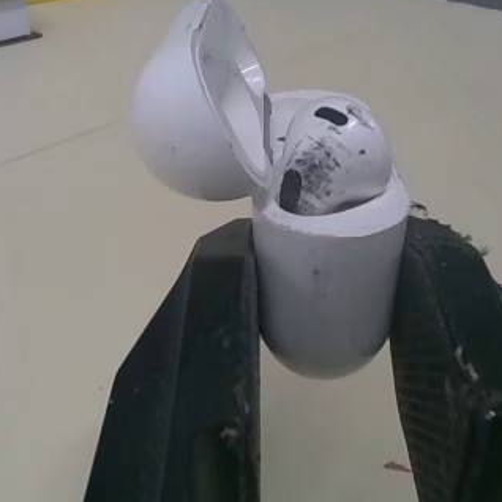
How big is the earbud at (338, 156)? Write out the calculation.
Physical size ≈ 1.4 cm
Edges: (283, 156), (390, 156)
Size in pixels = 390 - 283 = 107 px
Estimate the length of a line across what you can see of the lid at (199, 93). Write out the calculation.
Physical size ≈ 2.6 cm
Edges: (197, 1), (203, 198)
Size in pixels = sqrt((203 - 197)^2 + (198 - 1)^2) = 197 px
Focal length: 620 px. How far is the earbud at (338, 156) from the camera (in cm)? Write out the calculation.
Depth = focal length * physical size / size in pixels = 620 * 1.4 / 107 = 8.1 cm
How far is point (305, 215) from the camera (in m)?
0.075
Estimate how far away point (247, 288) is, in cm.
7.1
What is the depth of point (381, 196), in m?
0.078
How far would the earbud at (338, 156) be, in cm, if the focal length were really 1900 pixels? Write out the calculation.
Depth = focal length * physical size / size in pixels = 1900 * 1.4 / 107 = 24.9 cm
